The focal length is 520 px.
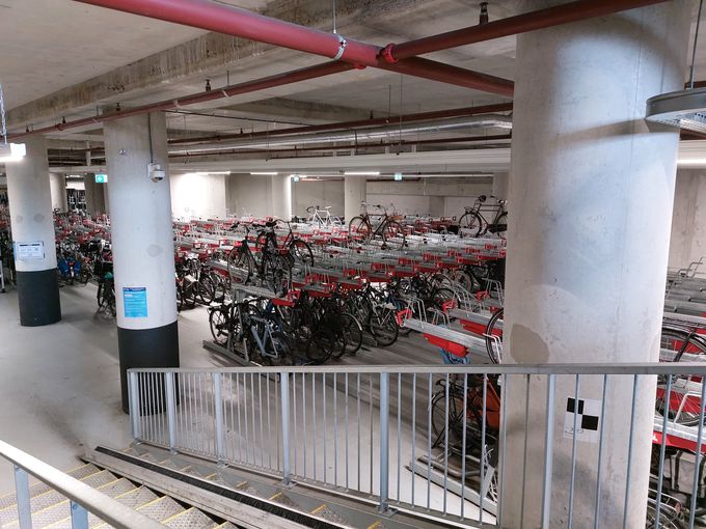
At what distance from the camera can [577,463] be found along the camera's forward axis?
8.49 feet

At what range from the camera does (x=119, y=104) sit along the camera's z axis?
6133mm

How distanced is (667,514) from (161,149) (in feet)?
20.5

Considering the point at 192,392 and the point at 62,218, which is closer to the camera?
the point at 192,392

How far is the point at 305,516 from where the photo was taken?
2953mm

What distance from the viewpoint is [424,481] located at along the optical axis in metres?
5.02

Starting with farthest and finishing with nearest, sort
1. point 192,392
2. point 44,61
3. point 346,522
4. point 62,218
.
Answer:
1. point 62,218
2. point 192,392
3. point 44,61
4. point 346,522

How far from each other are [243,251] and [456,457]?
568cm

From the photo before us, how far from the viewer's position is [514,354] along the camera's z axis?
2752mm

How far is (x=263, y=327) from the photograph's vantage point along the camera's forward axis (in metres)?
8.05

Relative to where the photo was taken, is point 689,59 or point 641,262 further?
point 689,59

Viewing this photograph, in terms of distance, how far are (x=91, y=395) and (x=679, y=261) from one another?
11.6 m

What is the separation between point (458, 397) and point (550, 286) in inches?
140

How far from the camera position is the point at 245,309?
8117 mm

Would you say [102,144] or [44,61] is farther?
[102,144]

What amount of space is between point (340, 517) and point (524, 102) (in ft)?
8.27

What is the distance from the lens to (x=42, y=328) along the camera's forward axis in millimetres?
10023

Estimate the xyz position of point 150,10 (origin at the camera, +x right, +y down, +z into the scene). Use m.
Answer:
(-0.73, -0.92, 1.88)

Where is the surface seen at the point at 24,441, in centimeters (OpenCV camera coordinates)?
(-360, 194, 569)

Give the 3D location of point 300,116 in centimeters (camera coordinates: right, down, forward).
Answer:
(-87, -246, 865)

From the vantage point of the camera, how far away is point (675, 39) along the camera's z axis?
2.46 m

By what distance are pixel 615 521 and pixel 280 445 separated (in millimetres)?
3749

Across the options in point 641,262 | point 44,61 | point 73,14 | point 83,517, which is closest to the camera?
point 83,517
